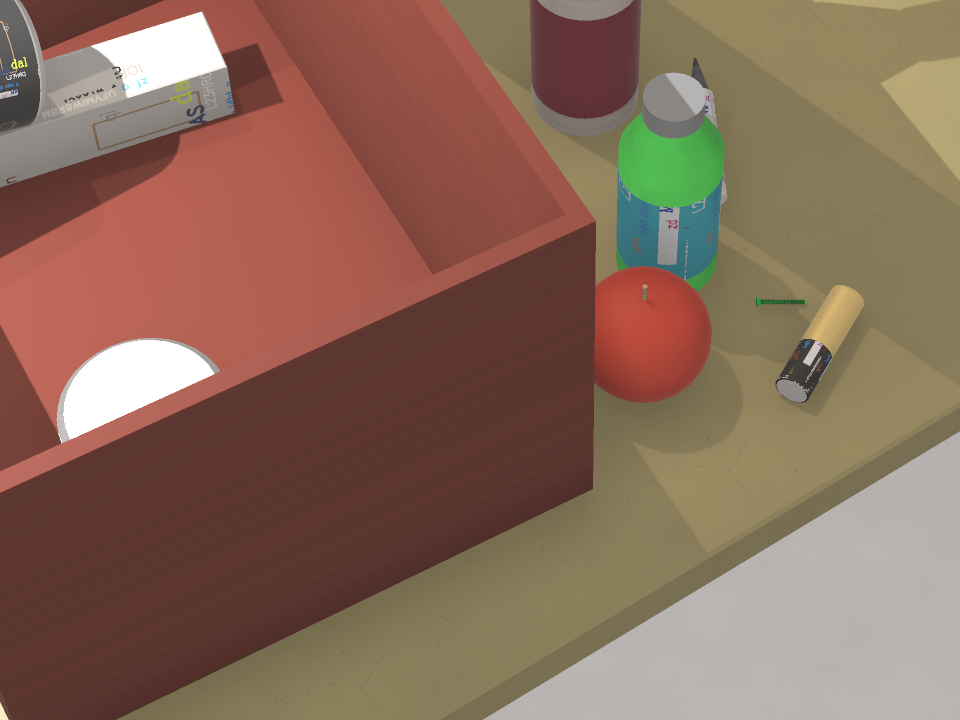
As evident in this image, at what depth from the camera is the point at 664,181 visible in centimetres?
128.9

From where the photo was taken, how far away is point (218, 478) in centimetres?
113.0

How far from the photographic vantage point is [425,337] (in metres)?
1.126

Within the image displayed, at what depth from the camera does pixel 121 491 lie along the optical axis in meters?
1.100

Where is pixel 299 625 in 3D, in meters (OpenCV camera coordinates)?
(-0.086, 0.126, 1.263)

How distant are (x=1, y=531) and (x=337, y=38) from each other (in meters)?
0.377

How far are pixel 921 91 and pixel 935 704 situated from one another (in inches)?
31.40

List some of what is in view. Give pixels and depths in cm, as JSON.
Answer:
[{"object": "bolt", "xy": [779, 301], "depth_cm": 136.1}, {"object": "bottle", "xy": [670, 183], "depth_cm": 128.9}]

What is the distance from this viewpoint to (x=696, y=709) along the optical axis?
6.925ft

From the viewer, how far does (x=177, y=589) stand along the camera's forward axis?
118.2cm

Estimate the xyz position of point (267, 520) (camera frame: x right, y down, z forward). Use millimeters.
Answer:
(-94, 71, 1176)

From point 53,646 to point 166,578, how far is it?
57 mm

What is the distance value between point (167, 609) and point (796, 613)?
3.433 feet

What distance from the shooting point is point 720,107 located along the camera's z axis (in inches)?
56.54

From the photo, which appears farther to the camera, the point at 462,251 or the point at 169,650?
the point at 462,251

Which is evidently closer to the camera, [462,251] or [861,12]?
[462,251]

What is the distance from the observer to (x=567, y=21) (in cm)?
135.3
